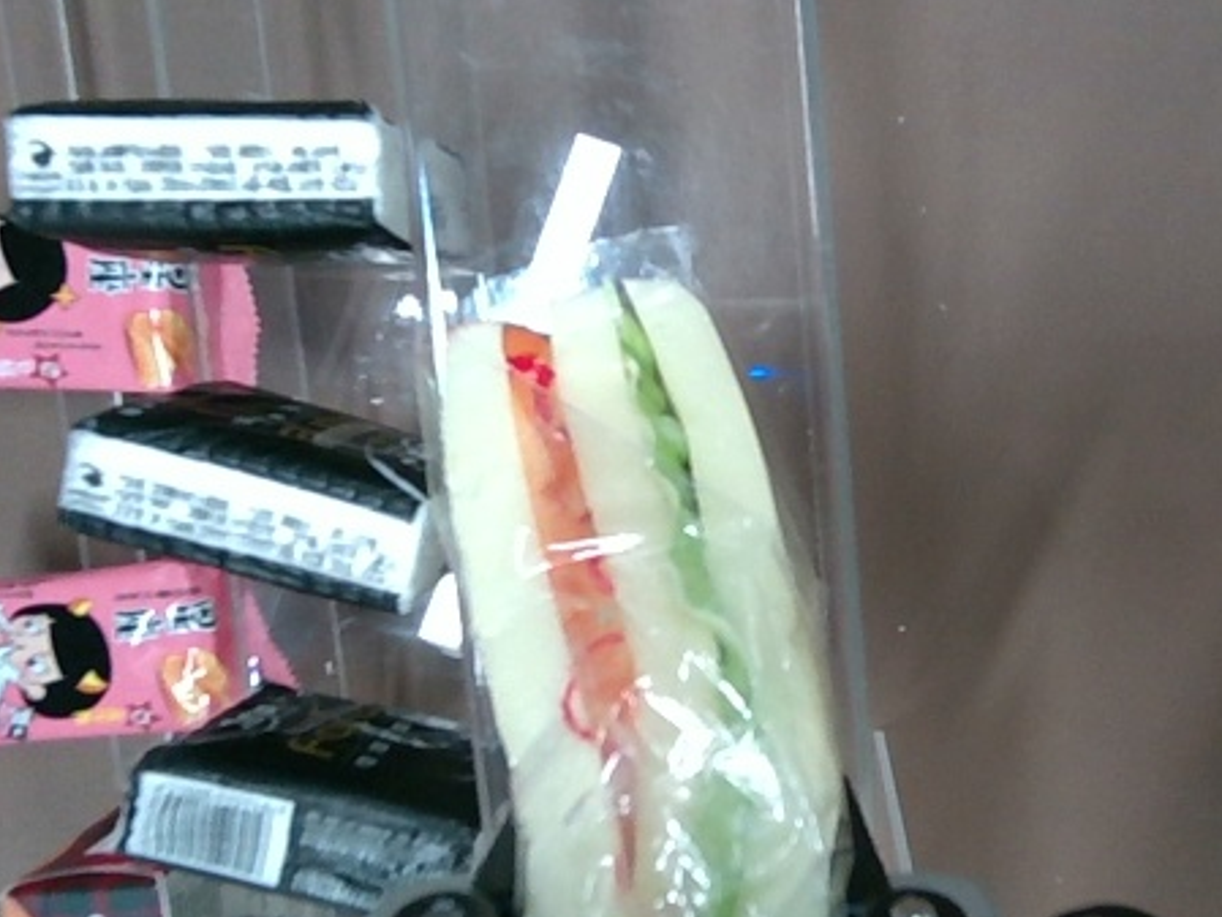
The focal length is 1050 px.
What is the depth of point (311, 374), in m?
0.347
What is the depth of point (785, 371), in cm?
34.6
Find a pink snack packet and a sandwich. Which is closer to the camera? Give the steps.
Pink snack packet: at (145, 646), depth ≈ 29.6 cm
Sandwich: at (640, 621), depth ≈ 14.3 cm
Depths: 14.3 < 29.6
Closer to the camera: sandwich
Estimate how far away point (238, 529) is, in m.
0.212
